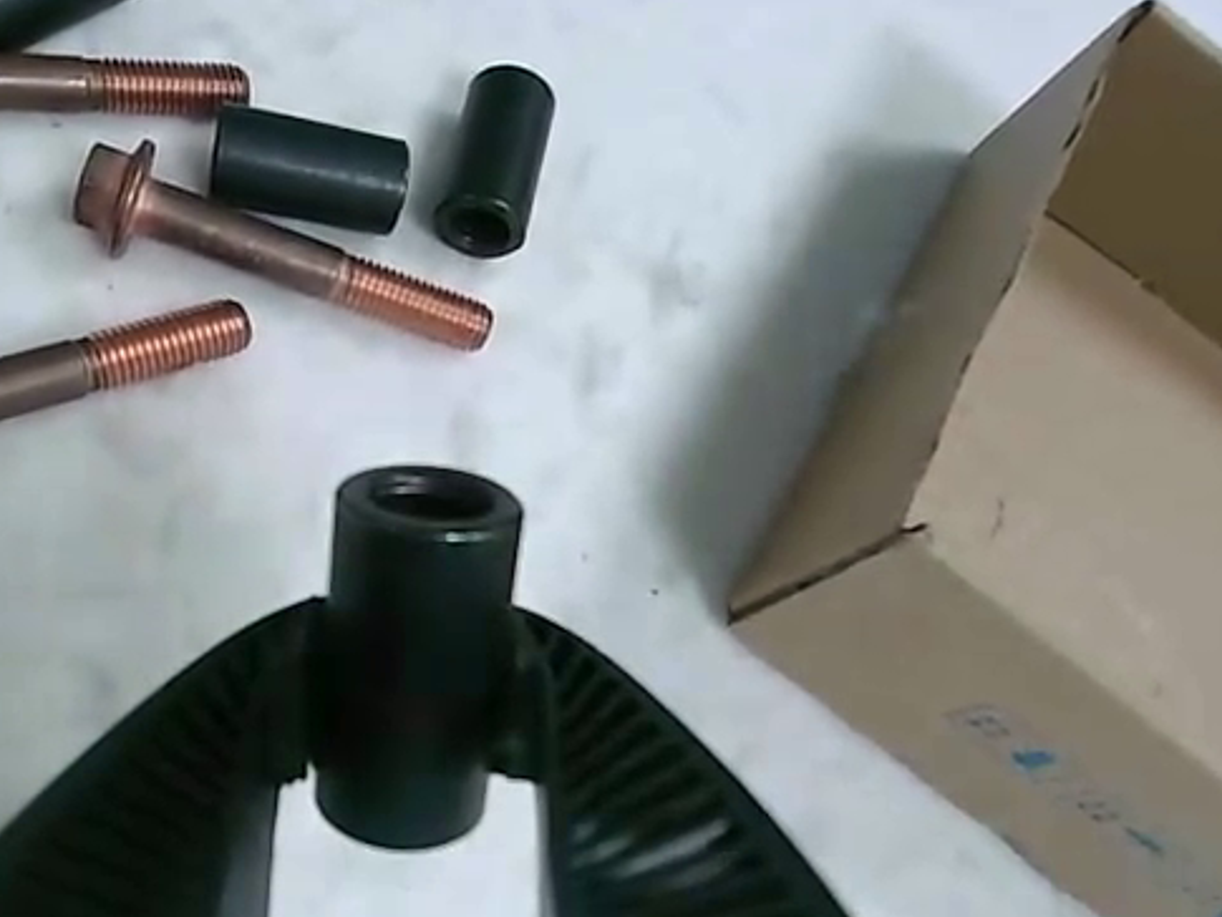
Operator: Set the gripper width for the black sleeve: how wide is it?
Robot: 2.4 cm
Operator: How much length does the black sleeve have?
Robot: 4.2 cm
